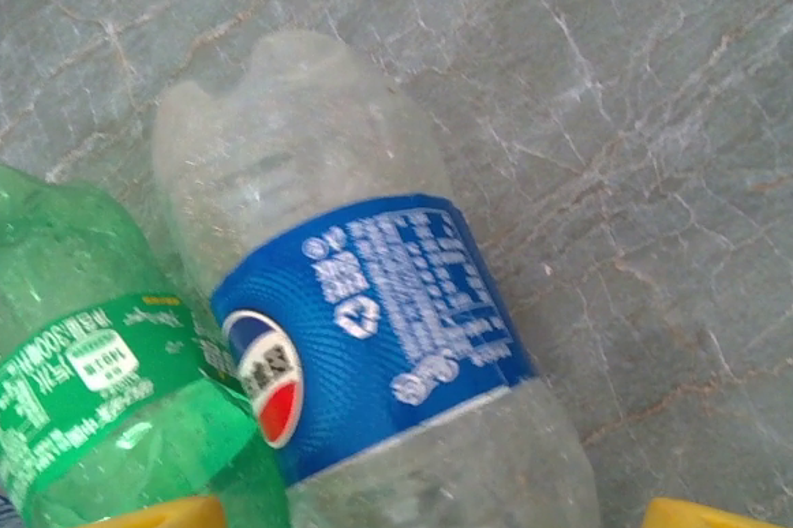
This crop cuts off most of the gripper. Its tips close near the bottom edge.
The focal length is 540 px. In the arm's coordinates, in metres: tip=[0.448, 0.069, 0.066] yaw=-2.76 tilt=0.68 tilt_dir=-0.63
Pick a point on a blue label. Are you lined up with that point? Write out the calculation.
Blue label: at (385, 370)
Spot straight below the gripper: (434, 523)
Error right in the image ≈ -0.003 m
Error up in the image ≈ 0.026 m
Image right, in the arm's axes = (cos(yaw), sin(yaw)) = (cos(-2.76), sin(-2.76)) = (-0.928, -0.372)
Image up, in the arm's axes = (-sin(yaw), cos(yaw)) = (0.372, -0.928)
Move = error right × image right + error up × image up = -0.003 × (-0.928, -0.372) + 0.026 × (0.372, -0.928) = (0.012, -0.023) m
New position = tip + move = (0.448, 0.069) + (0.012, -0.023) = (0.460, 0.046) m
Distance to move = √(0.012² + (-0.023)²) = 0.026 m
Lined up (within 0.02 m)? 0.026 ≥ 0.02, so no
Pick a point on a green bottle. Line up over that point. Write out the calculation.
Green bottle: at (112, 397)
Spot straight below the gripper: (434, 523)
Error right in the image ≈ -0.068 m
Error up in the image ≈ 0.021 m
Image right, in the arm's axes = (cos(yaw), sin(yaw)) = (cos(-2.76), sin(-2.76)) = (-0.928, -0.372)
Image up, in the arm's axes = (-sin(yaw), cos(yaw)) = (0.372, -0.928)
Move = error right × image right + error up × image up = -0.068 × (-0.928, -0.372) + 0.021 × (0.372, -0.928) = (0.071, 0.006) m
New position = tip + move = (0.448, 0.069) + (0.071, 0.006) = (0.519, 0.075) m
Distance to move = √(0.071² + 0.006²) = 0.071 m
Already lined up (within 0.02 m)? 0.071 ≥ 0.02, so no
